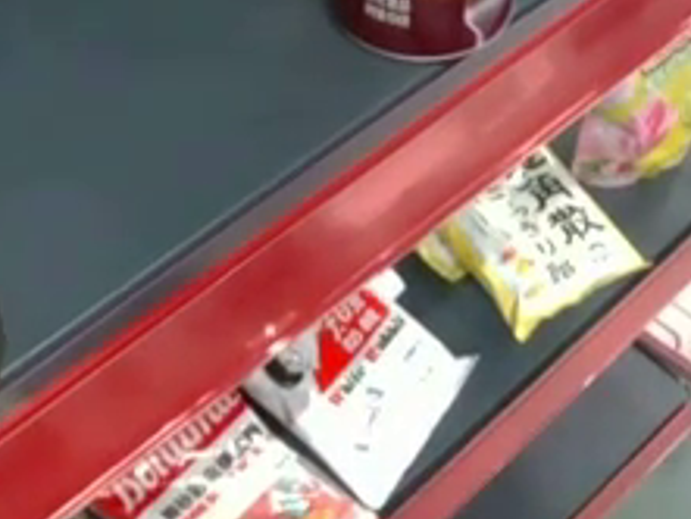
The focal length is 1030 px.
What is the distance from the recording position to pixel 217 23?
361 mm

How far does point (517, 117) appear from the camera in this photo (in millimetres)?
367

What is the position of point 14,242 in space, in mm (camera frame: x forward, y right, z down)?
(303, -98, -5)

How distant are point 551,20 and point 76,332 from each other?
0.196 metres

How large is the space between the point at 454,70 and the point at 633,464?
913mm

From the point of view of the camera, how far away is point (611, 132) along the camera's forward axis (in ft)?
2.645

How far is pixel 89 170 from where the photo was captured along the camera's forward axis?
1.052ft

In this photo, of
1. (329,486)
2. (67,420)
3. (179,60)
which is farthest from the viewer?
(329,486)

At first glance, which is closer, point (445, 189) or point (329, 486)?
point (445, 189)

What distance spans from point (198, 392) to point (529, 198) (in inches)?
21.23

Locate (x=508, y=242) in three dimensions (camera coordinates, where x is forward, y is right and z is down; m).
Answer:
(0.780, 0.122, -0.011)

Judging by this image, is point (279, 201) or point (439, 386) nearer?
point (279, 201)

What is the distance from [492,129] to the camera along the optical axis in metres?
0.360

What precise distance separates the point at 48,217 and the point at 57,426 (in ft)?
0.219

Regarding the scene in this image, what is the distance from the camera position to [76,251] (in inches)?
11.86

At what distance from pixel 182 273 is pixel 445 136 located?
103 mm

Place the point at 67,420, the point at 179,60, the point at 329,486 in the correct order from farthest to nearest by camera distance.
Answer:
the point at 329,486 → the point at 179,60 → the point at 67,420

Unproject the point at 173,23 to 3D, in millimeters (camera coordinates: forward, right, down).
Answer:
(361, -59, -80)

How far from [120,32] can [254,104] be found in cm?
5.9

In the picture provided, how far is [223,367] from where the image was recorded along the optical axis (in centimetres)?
31.1

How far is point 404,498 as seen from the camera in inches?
27.17

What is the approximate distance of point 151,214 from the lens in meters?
0.309
